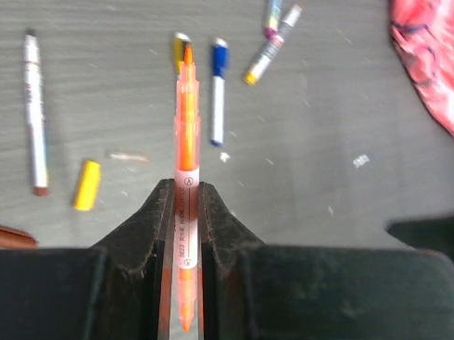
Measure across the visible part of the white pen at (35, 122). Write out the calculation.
True size ≈ 13.4 cm
Endpoints: (29, 29), (40, 195)
Apparent size = √((40 - 29)² + (195 - 29)²) = 166 px
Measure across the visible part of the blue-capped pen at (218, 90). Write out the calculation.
True size ≈ 11.0 cm
Endpoints: (218, 145), (219, 39)
Apparent size = √((219 - 218)² + (145 - 39)²) = 106 px
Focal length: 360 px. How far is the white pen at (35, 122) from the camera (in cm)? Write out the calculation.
Distance = focal length · true size / apparent size = 360 · 13.4 / 166 = 29.1 cm
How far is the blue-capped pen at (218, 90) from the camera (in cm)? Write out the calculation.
Distance = focal length · true size / apparent size = 360 · 11.0 / 106 = 37.4 cm
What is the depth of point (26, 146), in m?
0.292
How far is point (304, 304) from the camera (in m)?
0.032
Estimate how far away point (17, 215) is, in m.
0.288
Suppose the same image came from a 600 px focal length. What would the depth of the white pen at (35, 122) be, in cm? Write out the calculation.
Distance = focal length · true size / apparent size = 600 · 13.4 / 166 = 48.4 cm
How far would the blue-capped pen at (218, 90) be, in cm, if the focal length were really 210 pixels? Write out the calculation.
Distance = focal length · true size / apparent size = 210 · 11.0 / 106 = 21.8 cm
